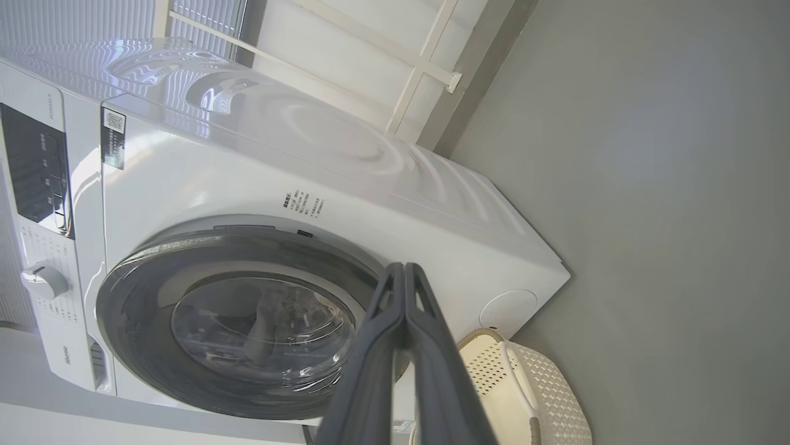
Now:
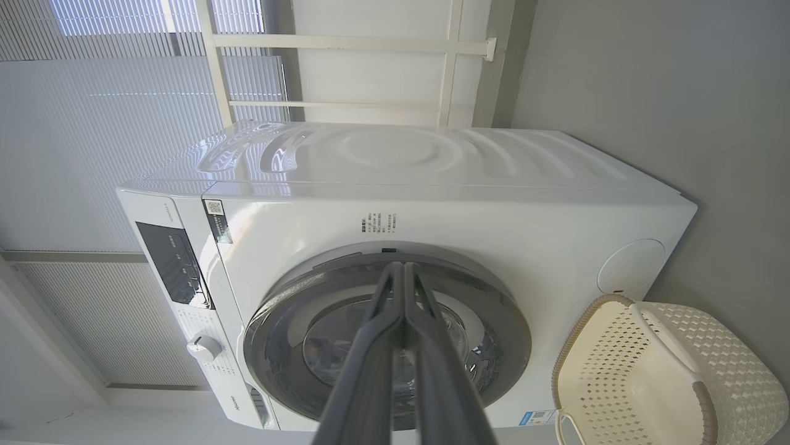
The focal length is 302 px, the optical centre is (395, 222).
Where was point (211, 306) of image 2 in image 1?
[69, 235]
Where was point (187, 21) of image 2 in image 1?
out of view
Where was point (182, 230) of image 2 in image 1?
[62, 133]
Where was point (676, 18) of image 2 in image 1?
[603, 120]
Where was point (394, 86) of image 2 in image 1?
[356, 75]
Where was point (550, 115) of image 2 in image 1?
[483, 160]
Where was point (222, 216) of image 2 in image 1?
[120, 134]
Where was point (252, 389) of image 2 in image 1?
[93, 344]
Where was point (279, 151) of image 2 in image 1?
[213, 88]
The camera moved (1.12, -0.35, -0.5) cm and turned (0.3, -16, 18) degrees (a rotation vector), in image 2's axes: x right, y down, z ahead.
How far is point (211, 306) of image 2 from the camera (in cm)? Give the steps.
Same point in image 1: (69, 235)
Lens distortion: too large to triangulate
Depth by eye ≈ 45.7 cm
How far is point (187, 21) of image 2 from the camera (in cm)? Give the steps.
Same point in image 1: out of view, so can't triangulate
Depth by eye ≈ 91.1 cm
